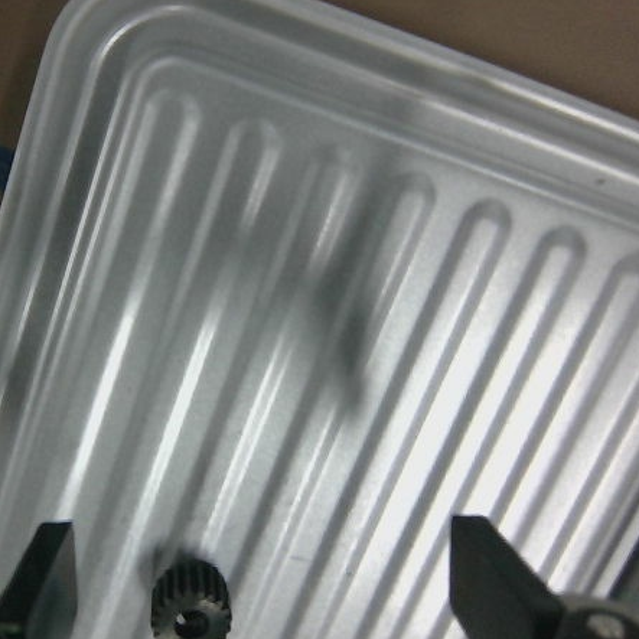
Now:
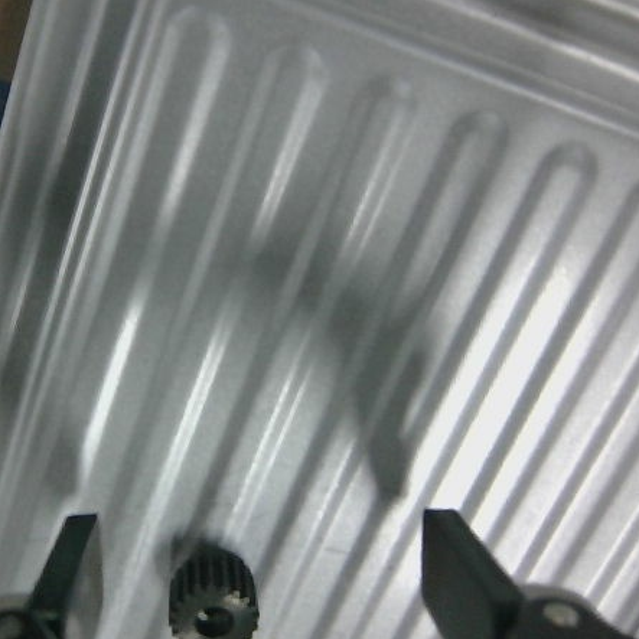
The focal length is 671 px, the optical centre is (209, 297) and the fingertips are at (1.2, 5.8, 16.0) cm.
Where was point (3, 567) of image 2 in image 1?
[0, 577]
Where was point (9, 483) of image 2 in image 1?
[9, 494]
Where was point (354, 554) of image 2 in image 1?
[316, 562]
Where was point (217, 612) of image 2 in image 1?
[193, 615]
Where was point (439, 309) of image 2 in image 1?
[384, 339]
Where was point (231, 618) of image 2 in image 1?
[207, 621]
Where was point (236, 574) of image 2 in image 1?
[210, 580]
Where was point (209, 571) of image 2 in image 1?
[187, 578]
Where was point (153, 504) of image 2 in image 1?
[137, 518]
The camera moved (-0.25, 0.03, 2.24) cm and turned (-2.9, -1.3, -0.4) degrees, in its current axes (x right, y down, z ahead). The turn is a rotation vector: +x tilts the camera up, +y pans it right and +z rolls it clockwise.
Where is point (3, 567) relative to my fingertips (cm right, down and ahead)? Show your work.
Match in image 1: (0, 577)
Lens distortion: small
With the camera's turn undone = (0, 577) rotated by (2.9, 1.3, 0.4) degrees = (19, 535)
Shift in y = 535 - 567 = -32 px
Pixels from centre = 535 - 297 = 238 px
Depth = (focal length * move down - pixels from centre * move ahead) / shift = (671 * 0.03 - 238 * 2.24) / (-32) = (20.13 - 533.12) / (-32) = -512.99 / (-32) = 16.0 cm
Right of the camera = (x - centre x) * depth / focal length = (3 - 209) * 16.0 / 671 = -4.9 cm
Down from the camera = (y - centre y) * depth / focal length = (567 - 297) * 16.0 / 671 = 6.4 cm
From the fingertips = (right, down, depth) - fingertips = (-4.9, 6.4, 16.0) - (1.2, 5.8, 16.0) = (-6.1, 0.6, 0.0) cm
Between the fingers? no
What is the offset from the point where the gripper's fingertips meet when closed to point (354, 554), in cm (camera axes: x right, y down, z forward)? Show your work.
Match in image 1: (316, 562)
Lens distortion: small
With the camera's turn undone = (316, 562) rotated by (2.9, 1.3, 0.4) degrees = (328, 525)
Shift in y = 525 - 554 = -29 px
Pixels from centre = 525 - 297 = 228 px
Depth = (focal length * move down - pixels from centre * move ahead) / shift = (671 * 0.03 - 228 * 2.24) / (-29) = (20.13 - 510.72) / (-29) = -490.59 / (-29) = 16.9 cm
Right of the camera = (x - centre x) * depth / focal length = (354 - 209) * 16.9 / 671 = 3.7 cm
Down from the camera = (y - centre y) * depth / focal length = (554 - 297) * 16.9 / 671 = 6.5 cm
From the fingertips = (right, down, depth) - fingertips = (3.7, 6.5, 16.9) - (1.2, 5.8, 16.0) = (2.5, 0.7, 0.9) cm
Between the fingers? maybe
